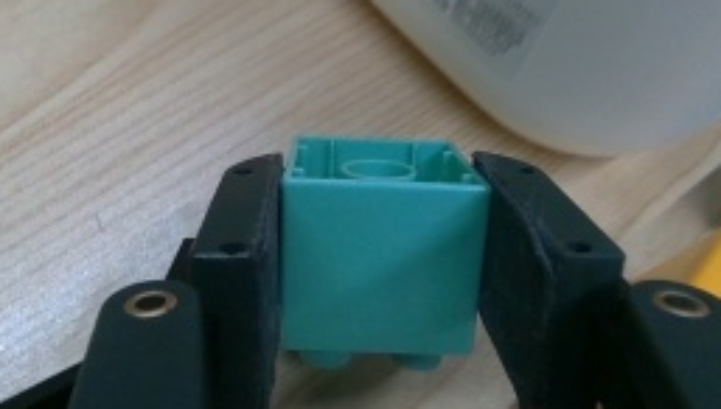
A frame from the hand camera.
The vector from the teal block @ (382, 256) to the surface at (307, 343) has a length of 2 cm.
The teal block @ (382, 256) is at a depth of 9 cm.
The range from the camera to the surface at (548, 225) is 8 cm.
The distance from the camera to the surface at (307, 343) comes out to 9 cm.
Between the surface at (497, 144) and the surface at (511, 77), the nearer to the camera turns out to be the surface at (511, 77).
From where the picture was taken, the surface at (43, 267) is about 11 cm away.
When the surface at (641, 46) and the surface at (63, 393) are compared by camera distance, the farther is the surface at (641, 46).
